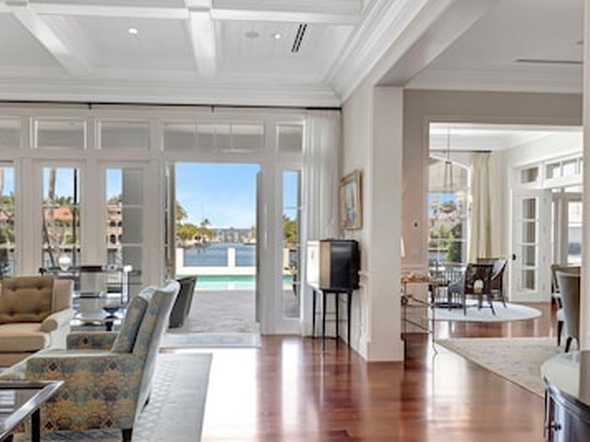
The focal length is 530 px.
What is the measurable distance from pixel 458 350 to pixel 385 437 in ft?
9.86

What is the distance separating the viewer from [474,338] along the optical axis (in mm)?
6934

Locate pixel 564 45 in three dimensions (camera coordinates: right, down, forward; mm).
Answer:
(2715, -1764, 5572)

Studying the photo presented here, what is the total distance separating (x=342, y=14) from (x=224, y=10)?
1005mm

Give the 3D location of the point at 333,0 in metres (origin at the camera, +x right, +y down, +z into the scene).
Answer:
(0.32, -1.86, 4.62)

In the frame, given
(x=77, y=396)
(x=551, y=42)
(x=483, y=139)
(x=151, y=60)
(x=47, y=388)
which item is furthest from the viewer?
(x=483, y=139)

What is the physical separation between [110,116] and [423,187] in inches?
162

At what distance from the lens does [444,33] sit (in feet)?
13.2

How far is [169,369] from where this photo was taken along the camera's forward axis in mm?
4997

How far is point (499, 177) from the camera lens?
38.6ft

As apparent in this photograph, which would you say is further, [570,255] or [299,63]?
[570,255]

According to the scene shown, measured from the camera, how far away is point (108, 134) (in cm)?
691

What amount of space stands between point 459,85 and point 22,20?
4733 mm

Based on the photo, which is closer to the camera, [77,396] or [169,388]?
[77,396]

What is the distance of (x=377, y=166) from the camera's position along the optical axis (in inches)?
217

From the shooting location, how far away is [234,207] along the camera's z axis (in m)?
9.85

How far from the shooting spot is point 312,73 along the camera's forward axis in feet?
22.1

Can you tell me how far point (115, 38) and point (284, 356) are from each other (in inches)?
153

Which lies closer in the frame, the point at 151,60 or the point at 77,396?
the point at 77,396

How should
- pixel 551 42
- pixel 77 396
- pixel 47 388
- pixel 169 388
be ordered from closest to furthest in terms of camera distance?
pixel 47 388 → pixel 77 396 → pixel 169 388 → pixel 551 42

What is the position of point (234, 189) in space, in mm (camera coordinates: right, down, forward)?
(-1176, -591, 10185)

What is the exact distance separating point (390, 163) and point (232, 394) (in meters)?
2.80

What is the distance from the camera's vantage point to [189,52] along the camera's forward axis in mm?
6164
